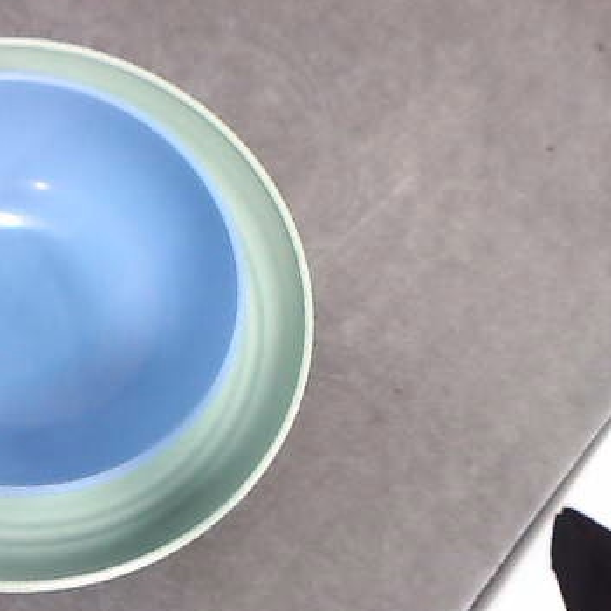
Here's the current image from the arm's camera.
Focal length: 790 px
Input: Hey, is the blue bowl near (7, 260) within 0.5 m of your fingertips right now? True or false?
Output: True
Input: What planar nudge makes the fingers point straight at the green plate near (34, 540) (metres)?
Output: Left 0.080 m / down 0.088 m
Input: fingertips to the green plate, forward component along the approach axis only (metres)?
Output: 0.129 m
